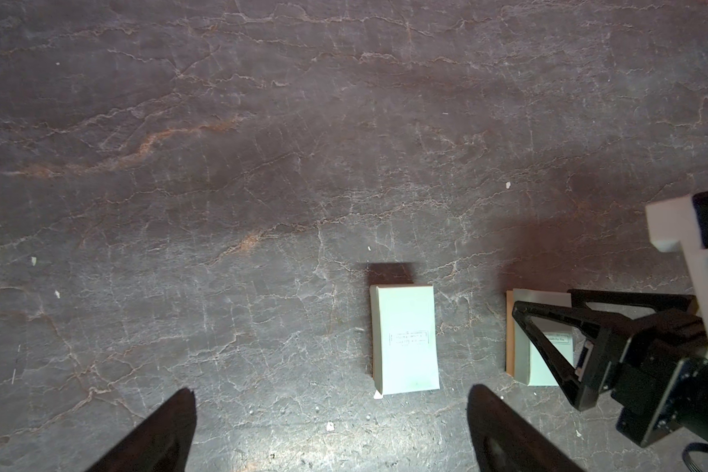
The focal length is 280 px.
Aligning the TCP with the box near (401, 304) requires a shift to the right.
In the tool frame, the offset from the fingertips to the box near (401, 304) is 2.3 inches to the right, 2.2 inches down and 4.7 inches forward.
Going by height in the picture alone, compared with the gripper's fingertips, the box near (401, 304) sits higher.
